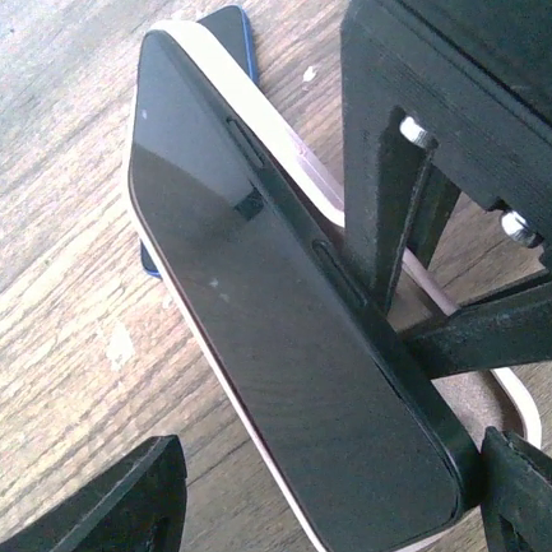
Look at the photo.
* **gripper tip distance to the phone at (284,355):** 3.3cm.
